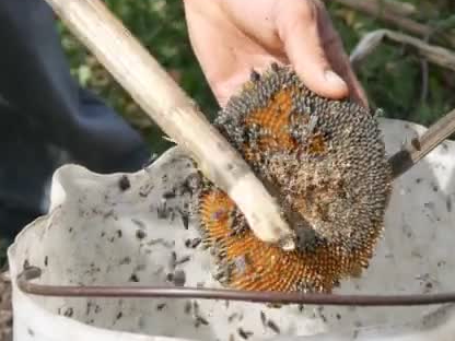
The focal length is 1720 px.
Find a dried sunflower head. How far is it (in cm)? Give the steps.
Position in the image: (303, 185)
Endpoints: (292, 290), (294, 73)
Apparent size = √((294 − 292)² + (290 − 73)²) = 217 px
Real size ≈ 14.1 cm
Distance = focal length × real size ÷ apparent size = 1720 × 14.1 ÷ 217 = 111.8 cm
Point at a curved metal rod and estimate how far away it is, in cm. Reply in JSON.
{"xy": [240, 296], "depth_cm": 102.7}
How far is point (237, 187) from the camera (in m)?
1.036
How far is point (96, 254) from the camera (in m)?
1.318
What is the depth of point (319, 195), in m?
1.108
